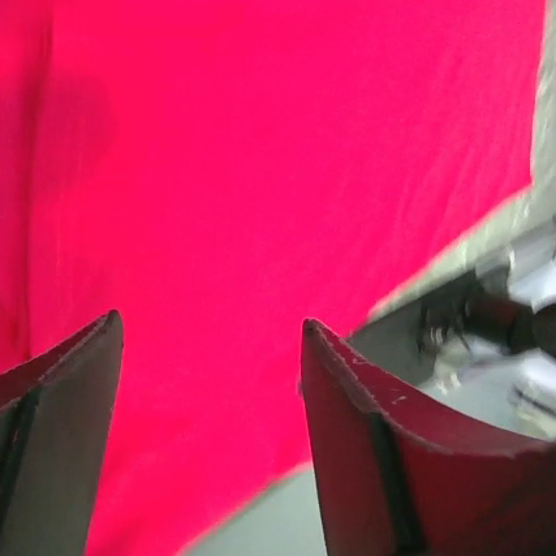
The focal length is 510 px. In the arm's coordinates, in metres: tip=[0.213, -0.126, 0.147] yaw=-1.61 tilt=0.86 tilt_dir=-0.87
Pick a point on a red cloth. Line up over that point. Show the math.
Red cloth: pixel (220, 147)
Where the gripper would land: (37, 231)
Gap right in the image ≈ 0.116 m
Gap up in the image ≈ 0.033 m
Image right, in the arm's axes = (cos(yaw), sin(yaw)) = (cos(-1.61), sin(-1.61)) = (-0.039, -0.999)
Image up, in the arm's axes = (-sin(yaw), cos(yaw)) = (0.999, -0.039)
Move = gap right × image right + gap up × image up = 0.116 × (-0.039, -0.999) + 0.033 × (0.999, -0.039) = (0.028, -0.117) m
Target = tip + move = (0.213, -0.126) + (0.028, -0.117) = (0.241, -0.243) m
Length of the move = √(0.028² + (-0.117)²) = 0.120 m
Already lined up (within 0.02 m)? 0.120 ≥ 0.02, so no
